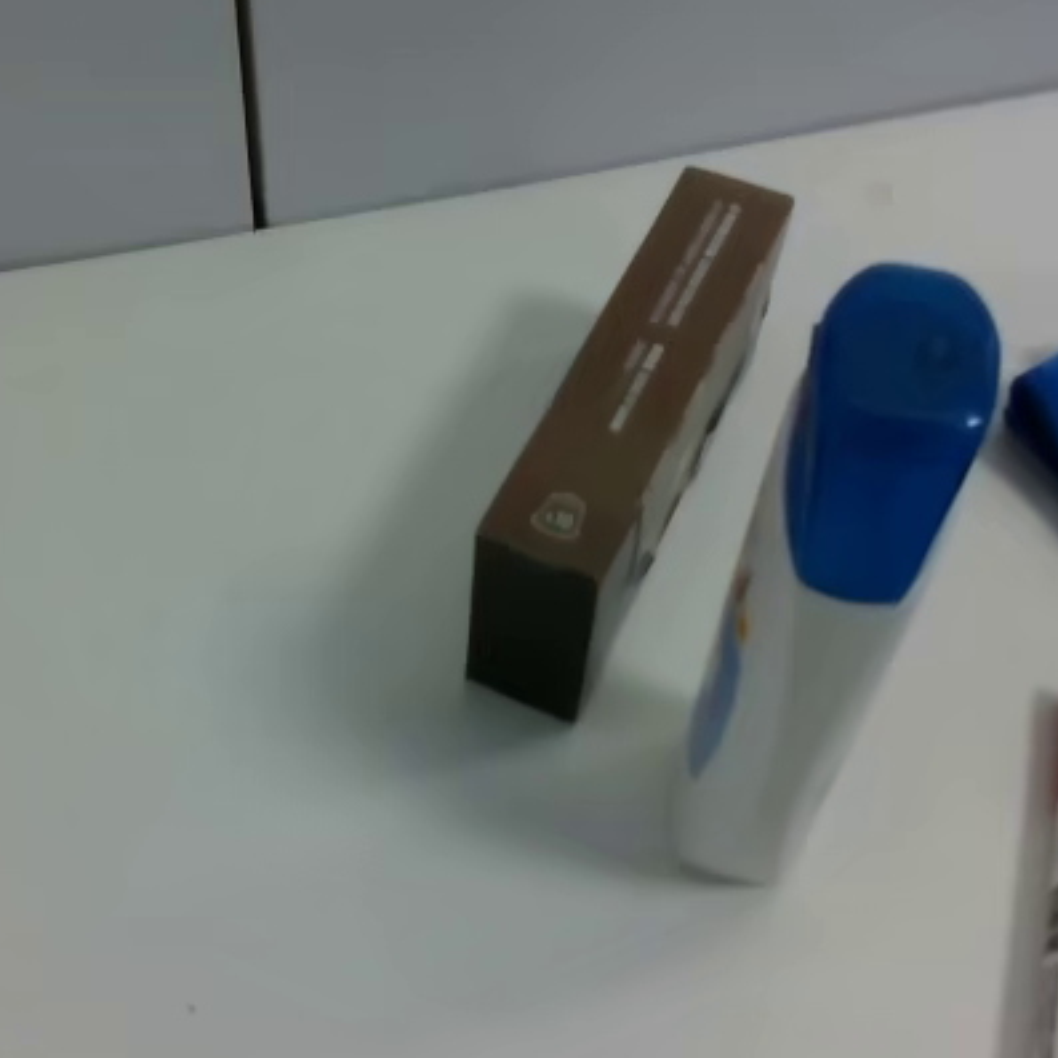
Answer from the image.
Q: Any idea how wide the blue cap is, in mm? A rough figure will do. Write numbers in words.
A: Thirty-one millimetres.
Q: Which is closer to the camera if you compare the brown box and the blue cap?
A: The blue cap.
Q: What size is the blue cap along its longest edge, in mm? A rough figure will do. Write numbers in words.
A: Sixty-three millimetres.
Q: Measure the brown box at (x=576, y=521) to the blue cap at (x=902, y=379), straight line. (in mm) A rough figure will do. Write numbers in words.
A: One hundred thirteen millimetres.
